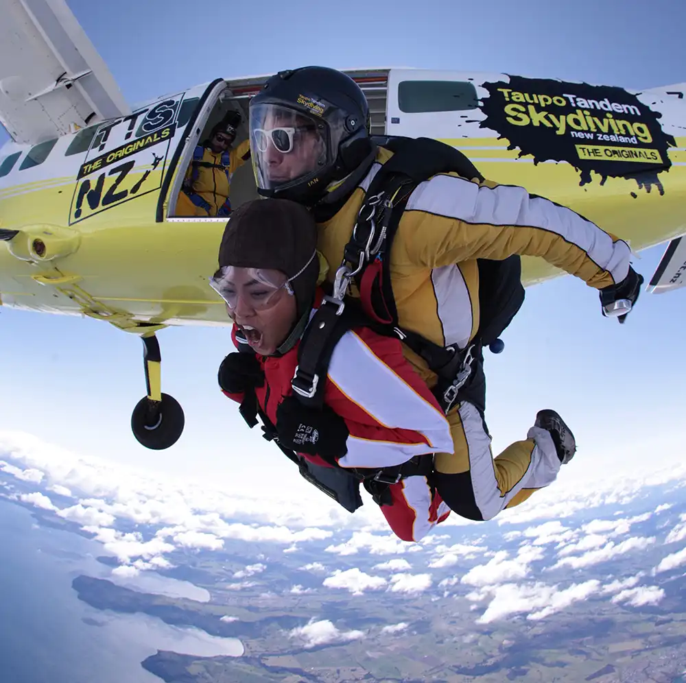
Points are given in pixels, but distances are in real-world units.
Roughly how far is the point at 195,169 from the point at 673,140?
4.96m

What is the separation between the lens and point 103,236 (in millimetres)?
5215

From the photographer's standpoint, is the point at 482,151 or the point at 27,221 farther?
the point at 27,221

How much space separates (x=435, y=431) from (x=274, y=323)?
2.92 feet

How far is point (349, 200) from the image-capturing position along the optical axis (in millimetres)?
2547

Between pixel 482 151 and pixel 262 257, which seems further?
pixel 482 151

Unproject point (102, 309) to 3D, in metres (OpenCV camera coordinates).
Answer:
(-2.80, -0.37, 6.21)

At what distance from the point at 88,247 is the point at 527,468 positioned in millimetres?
4525

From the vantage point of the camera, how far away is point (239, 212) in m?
2.44

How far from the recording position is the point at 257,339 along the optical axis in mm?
2414

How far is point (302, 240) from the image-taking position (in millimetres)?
2348

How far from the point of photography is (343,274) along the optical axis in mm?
2326

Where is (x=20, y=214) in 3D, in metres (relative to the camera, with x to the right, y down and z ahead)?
(-3.69, -1.45, 6.09)

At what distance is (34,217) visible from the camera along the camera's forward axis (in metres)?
5.89

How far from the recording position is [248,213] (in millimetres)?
2354

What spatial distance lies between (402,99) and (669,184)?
247 centimetres

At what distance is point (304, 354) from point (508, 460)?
207 centimetres

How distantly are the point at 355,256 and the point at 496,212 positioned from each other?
2.13ft

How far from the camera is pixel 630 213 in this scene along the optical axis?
4.52m

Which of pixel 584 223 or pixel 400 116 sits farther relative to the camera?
pixel 400 116

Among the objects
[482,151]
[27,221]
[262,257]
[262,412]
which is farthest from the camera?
[27,221]

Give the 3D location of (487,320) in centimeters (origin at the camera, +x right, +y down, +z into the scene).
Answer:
(88, -13, 326)

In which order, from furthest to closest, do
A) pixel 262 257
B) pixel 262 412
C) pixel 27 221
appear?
pixel 27 221, pixel 262 412, pixel 262 257
